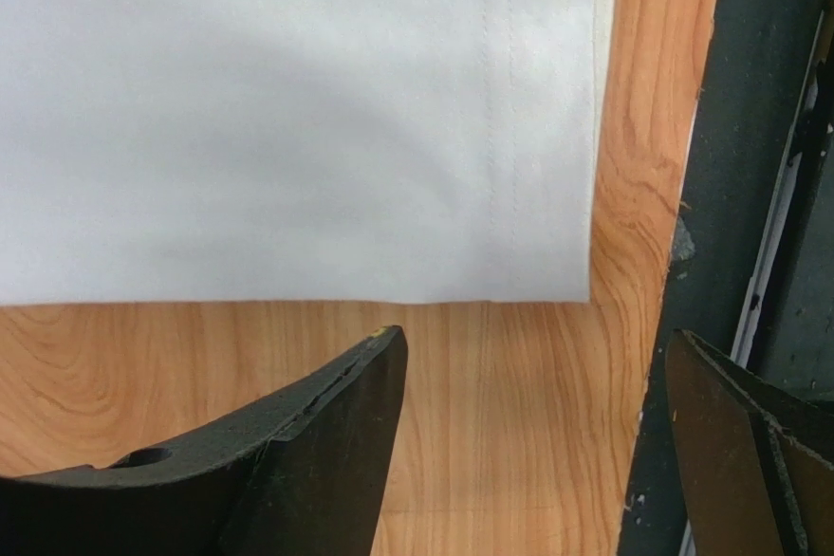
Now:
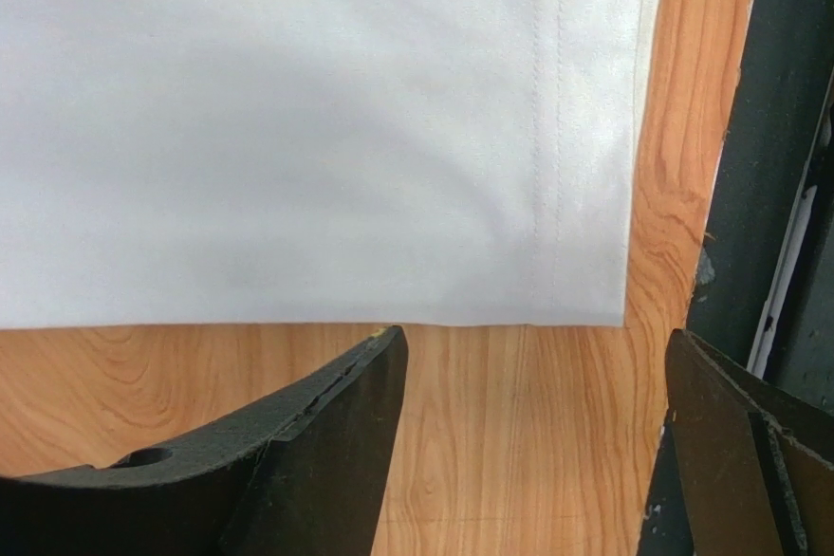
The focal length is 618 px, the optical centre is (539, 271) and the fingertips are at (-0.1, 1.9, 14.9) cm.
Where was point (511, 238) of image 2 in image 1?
[466, 207]
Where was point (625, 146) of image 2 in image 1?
[586, 104]
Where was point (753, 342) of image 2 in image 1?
[739, 322]
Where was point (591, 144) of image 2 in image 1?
[548, 102]
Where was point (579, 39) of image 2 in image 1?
out of view
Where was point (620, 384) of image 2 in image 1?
[594, 367]
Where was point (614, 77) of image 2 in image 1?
[571, 27]
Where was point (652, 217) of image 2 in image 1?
[621, 185]
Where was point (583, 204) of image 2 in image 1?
[542, 168]
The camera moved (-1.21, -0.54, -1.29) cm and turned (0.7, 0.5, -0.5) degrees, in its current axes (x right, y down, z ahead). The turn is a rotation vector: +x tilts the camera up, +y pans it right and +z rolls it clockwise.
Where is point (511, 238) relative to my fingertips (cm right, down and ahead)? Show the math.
Match in image 1: (466, 207)
Lens distortion: small
With the camera's turn undone = (466, 207) rotated by (-0.7, -0.5, 0.5) degrees = (461, 214)
Disparity in x = 461 - 511 = -50 px
Pixels from centre = 461 - 539 = -78 px
Depth = (focal length * move right - pixels from centre * move ahead) / disparity = (618 * (-1.21) - (-78) * (-1.29)) / (-50) = (-747.78 - 100.62) / (-50) = -848.4 / (-50) = 17.0 cm
Right of the camera = (x - centre x) * depth / focal length = (511 - 539) * 17.0 / 618 = -0.8 cm
Down from the camera = (y - centre y) * depth / focal length = (238 - 271) * 17.0 / 618 = -0.9 cm
Offset = (right, down, depth) - fingertips = (-0.8, -0.9, 17.0) - (-0.1, 1.9, 14.9) = (-0.7, -2.8, 2.1) cm
Between the fingers? no
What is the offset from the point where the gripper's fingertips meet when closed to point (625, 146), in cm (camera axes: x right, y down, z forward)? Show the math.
Match in image 1: (586, 104)
Lens distortion: small
With the camera's turn undone = (586, 104) rotated by (-0.7, -0.5, 0.5) degrees = (582, 113)
Disparity in x = 582 - 625 = -43 px
Pixels from centre = 582 - 539 = 43 px
Depth = (focal length * move right - pixels from centre * move ahead) / disparity = (618 * (-1.21) - 43 * (-1.29)) / (-43) = (-747.78 - (-55.47)) / (-43) = -692.31 / (-43) = 16.1 cm
Right of the camera = (x - centre x) * depth / focal length = (625 - 539) * 16.1 / 618 = 2.2 cm
Down from the camera = (y - centre y) * depth / focal length = (146 - 271) * 16.1 / 618 = -3.3 cm
Offset = (right, down, depth) - fingertips = (2.2, -3.3, 16.1) - (-0.1, 1.9, 14.9) = (2.3, -5.2, 1.2) cm
Between the fingers? no
